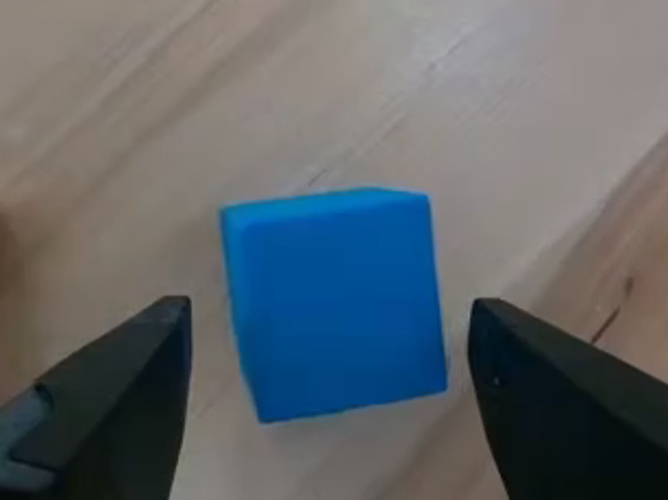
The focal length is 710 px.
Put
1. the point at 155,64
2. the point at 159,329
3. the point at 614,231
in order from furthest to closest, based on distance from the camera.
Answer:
the point at 614,231, the point at 155,64, the point at 159,329

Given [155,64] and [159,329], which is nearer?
[159,329]

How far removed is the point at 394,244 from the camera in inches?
4.08

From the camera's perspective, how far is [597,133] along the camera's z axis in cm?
13.9

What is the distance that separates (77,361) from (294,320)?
0.109 feet

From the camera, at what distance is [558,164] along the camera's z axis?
13.8 cm

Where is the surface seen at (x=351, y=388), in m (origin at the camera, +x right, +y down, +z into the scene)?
(0.002, 0.020, 0.105)

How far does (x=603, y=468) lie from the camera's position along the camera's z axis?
78mm

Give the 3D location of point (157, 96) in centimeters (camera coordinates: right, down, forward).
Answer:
(-3.1, -2.7, 12.0)

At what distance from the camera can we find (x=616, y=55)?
137mm

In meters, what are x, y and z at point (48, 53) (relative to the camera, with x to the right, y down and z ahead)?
(-0.048, -0.033, 0.115)

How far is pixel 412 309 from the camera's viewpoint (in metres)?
0.105

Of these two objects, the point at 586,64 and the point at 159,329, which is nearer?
the point at 159,329

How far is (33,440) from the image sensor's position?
62 millimetres

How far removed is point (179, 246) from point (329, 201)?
0.031m

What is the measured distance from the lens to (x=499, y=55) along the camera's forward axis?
132 millimetres

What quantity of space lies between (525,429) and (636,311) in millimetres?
64

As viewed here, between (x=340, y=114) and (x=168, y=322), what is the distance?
0.054 m

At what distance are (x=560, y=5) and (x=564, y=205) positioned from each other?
3.8 cm

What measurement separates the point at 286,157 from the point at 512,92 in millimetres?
45

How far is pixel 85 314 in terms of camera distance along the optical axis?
12.2 centimetres

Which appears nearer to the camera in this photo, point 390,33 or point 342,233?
point 342,233

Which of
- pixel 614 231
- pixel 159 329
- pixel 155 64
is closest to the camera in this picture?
pixel 159 329
